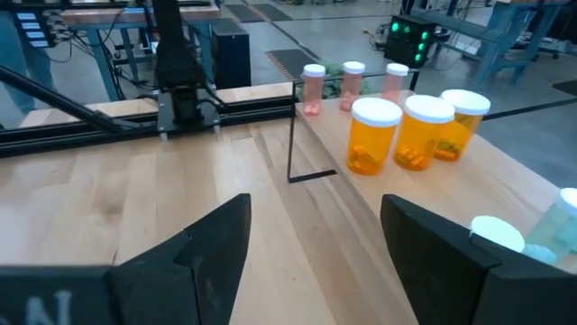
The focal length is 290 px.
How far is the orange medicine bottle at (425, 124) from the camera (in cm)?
29.0
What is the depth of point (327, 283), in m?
0.355
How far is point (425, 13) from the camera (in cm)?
345.4
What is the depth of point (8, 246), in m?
0.383
